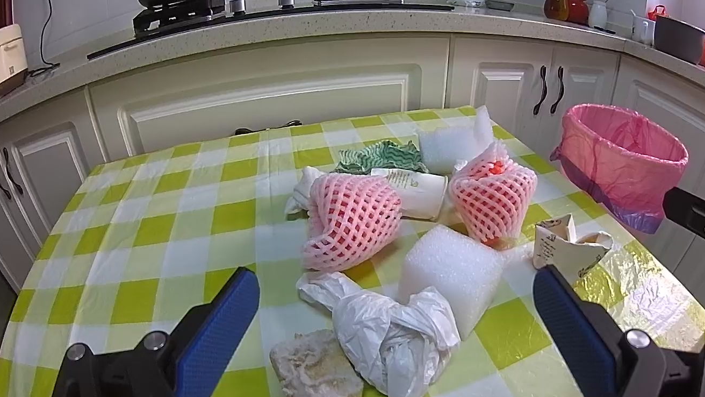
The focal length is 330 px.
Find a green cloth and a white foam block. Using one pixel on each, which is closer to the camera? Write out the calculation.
Green cloth: at (366, 157), depth ~ 41.2 cm
White foam block: at (462, 269), depth ~ 23.0 cm
Compare the depths: 23.0 < 41.2
Closer to the camera: white foam block
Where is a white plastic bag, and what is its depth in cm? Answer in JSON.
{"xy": [399, 346], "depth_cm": 18.9}
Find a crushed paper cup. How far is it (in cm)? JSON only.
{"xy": [558, 247], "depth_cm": 26.7}
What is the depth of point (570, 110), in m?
0.508
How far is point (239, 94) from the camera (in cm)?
54.7
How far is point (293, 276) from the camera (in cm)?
29.3
